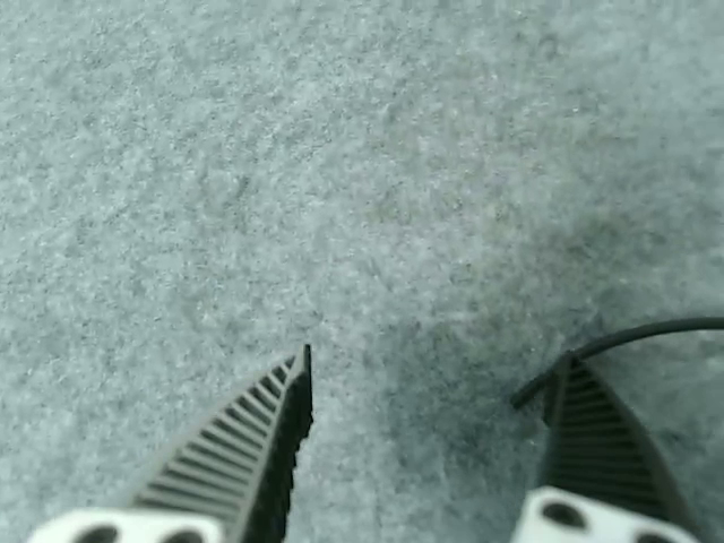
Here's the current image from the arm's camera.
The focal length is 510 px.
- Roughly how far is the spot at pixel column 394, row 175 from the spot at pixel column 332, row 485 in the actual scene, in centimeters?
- Around 10.3cm, point to point.
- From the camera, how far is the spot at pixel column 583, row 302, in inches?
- 5.9in.
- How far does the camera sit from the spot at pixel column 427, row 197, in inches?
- About 6.8in.
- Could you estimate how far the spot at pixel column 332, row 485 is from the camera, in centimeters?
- It's 15.3cm away.
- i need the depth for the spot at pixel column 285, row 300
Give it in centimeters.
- That's 17.6cm.
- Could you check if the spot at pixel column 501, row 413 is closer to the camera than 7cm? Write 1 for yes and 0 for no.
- 0
